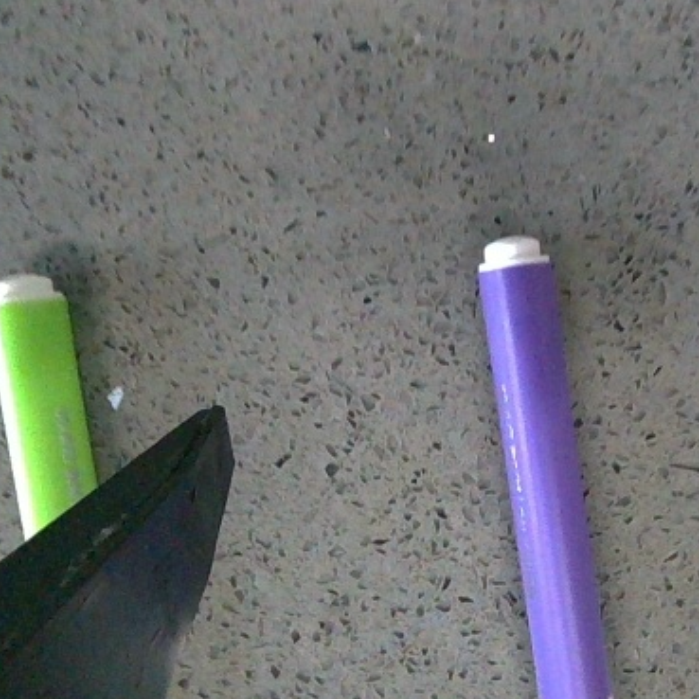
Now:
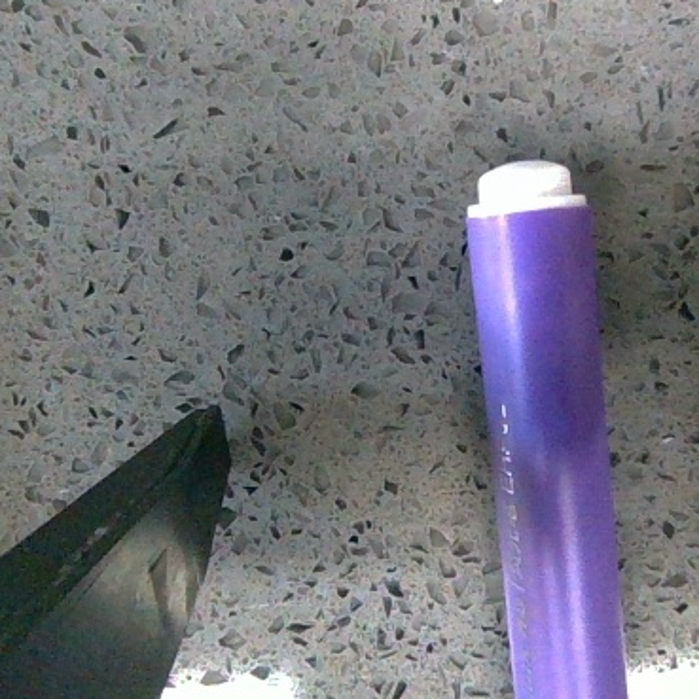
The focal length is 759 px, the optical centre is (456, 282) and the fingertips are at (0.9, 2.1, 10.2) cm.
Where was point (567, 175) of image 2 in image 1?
[537, 243]
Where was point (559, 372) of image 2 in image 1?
[538, 363]
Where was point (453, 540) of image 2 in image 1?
[478, 480]
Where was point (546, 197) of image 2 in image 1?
[525, 258]
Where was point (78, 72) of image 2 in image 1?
[237, 194]
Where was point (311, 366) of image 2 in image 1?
[384, 370]
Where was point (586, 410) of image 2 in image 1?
[556, 386]
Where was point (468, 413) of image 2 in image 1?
[484, 396]
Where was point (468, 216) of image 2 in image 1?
[479, 271]
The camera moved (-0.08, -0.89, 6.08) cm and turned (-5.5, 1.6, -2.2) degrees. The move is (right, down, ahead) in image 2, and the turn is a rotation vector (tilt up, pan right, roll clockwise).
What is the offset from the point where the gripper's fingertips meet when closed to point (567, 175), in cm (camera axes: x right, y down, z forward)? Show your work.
Same point in image 1: (537, 243)
Lens distortion: small
With the camera's turn undone = (537, 243) rotated by (5.5, -1.6, 2.2) degrees = (519, 172)
Parallax in x = 519 - 567 = -48 px
Pixels from centre = 519 - 456 = 63 px
Depth = (focal length * move right - pixels from centre * move ahead) / parallax = (759 * (-0.08) - 63 * 6.08) / (-48) = (-60.72 - 383.04) / (-48) = -443.76 / (-48) = 9.2 cm
Right of the camera = (x - centre x) * depth / focal length = (567 - 456) * 9.2 / 759 = 1.3 cm
Down from the camera = (y - centre y) * depth / focal length = (175 - 282) * 9.2 / 759 = -1.3 cm
From the fingertips = (right, down, depth) - fingertips = (1.3, -1.3, 9.2) - (0.9, 2.1, 10.2) = (0.4, -3.4, -1.0) cm
Between the fingers? no
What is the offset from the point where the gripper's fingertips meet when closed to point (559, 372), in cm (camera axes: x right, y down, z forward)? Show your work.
Same point in image 1: (538, 363)
Lens distortion: small
With the camera's turn undone = (538, 363) rotated by (5.5, -1.6, 2.2) degrees = (514, 292)
Parallax in y = 292 - 372 = -80 px
Pixels from centre = 292 - 282 = 10 px
Depth = (focal length * move down - pixels from centre * move ahead) / parallax = (759 * (-0.89) - 10 * 6.08) / (-80) = (-675.51 - 60.8) / (-80) = -736.31 / (-80) = 9.2 cm
Right of the camera = (x - centre x) * depth / focal length = (559 - 456) * 9.2 / 759 = 1.2 cm
Down from the camera = (y - centre y) * depth / focal length = (372 - 282) * 9.2 / 759 = 1.1 cm
From the fingertips = (right, down, depth) - fingertips = (1.2, 1.1, 9.2) - (0.9, 2.1, 10.2) = (0.3, -1.0, -1.0) cm
Between the fingers? maybe
